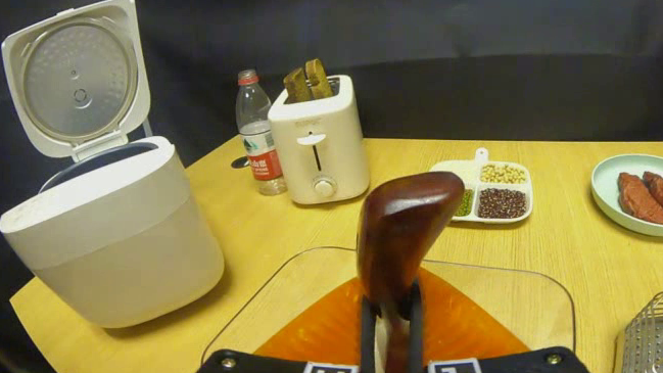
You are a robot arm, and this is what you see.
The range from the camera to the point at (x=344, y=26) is fifty-eight centimetres.
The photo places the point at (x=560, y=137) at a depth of fifty-three centimetres.
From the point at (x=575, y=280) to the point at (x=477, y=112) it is forty-two centimetres.
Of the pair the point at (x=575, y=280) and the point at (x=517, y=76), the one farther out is the point at (x=517, y=76).
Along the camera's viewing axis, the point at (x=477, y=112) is fifty-eight centimetres out.
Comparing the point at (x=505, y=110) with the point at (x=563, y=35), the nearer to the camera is the point at (x=563, y=35).
